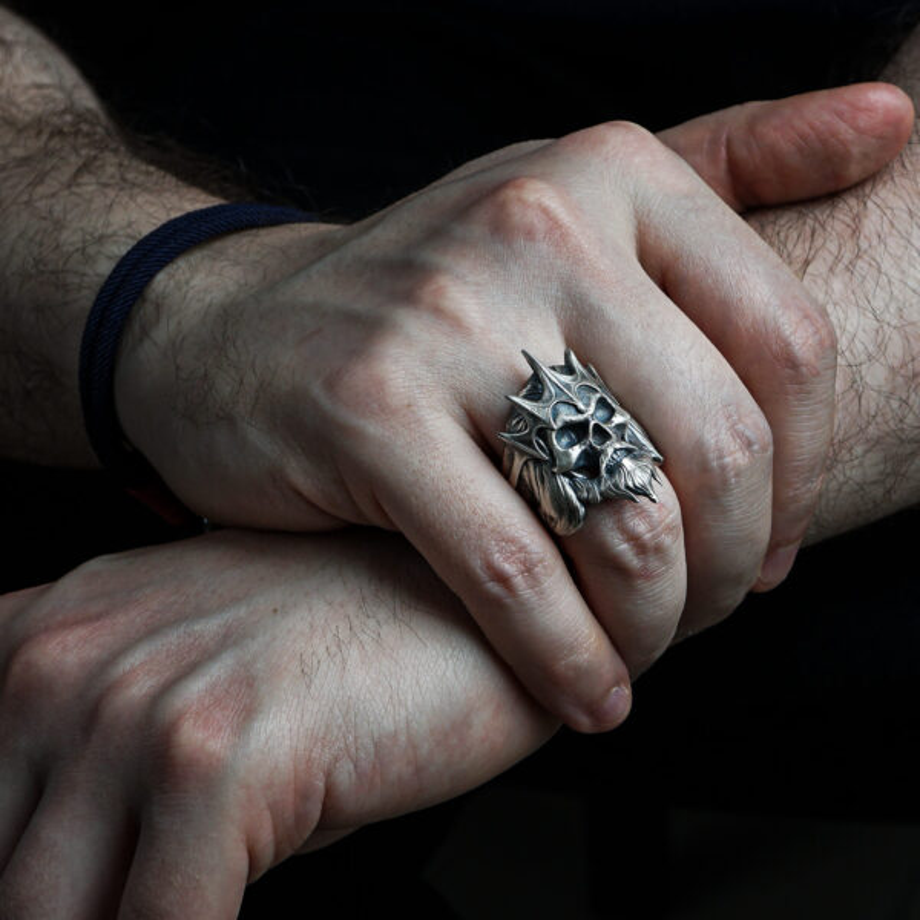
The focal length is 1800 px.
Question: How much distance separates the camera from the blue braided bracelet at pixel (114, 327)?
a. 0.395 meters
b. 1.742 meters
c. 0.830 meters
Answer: a

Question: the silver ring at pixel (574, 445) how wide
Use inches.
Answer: 1.0 inches.

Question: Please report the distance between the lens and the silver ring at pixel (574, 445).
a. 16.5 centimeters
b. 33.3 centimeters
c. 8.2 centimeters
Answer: b

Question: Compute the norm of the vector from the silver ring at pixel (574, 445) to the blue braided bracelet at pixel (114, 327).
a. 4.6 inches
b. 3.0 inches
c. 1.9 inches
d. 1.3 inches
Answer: a

